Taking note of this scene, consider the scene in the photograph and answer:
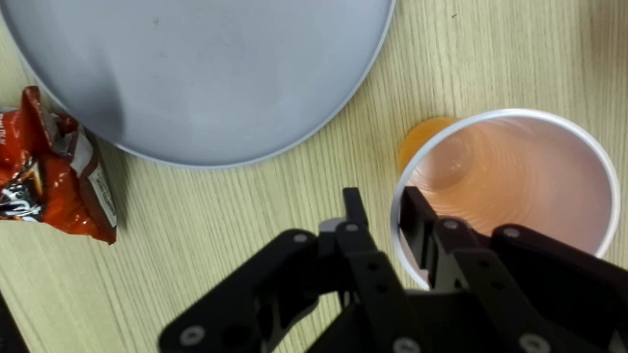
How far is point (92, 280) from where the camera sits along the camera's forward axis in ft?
1.033

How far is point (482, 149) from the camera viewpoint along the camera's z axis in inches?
10.28

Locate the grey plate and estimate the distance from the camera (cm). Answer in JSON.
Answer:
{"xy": [210, 78], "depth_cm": 25.7}

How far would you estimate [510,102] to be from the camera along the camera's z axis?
10.13 inches

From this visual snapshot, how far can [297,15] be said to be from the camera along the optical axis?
24.4 centimetres

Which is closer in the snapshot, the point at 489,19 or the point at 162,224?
the point at 489,19

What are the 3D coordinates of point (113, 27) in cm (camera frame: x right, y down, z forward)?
(-14.2, -10.5, 25.2)

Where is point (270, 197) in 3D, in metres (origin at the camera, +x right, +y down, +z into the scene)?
(-0.037, 0.016, 0.287)

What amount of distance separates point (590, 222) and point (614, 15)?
15.2 centimetres

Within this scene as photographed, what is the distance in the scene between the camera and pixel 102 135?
26.2 cm

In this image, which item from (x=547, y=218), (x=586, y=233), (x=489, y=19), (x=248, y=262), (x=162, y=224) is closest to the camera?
(x=248, y=262)

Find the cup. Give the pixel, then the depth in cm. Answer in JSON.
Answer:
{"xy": [549, 166], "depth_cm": 20.9}

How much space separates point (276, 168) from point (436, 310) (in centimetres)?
20.3

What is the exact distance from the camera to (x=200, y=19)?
248 millimetres

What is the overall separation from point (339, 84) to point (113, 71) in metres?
0.163

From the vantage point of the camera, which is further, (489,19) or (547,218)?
(489,19)

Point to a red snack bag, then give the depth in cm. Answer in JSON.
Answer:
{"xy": [64, 186], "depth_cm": 23.0}

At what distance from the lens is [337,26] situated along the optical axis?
0.245 metres

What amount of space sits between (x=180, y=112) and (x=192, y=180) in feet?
0.179

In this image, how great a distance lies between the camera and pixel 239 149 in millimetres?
268
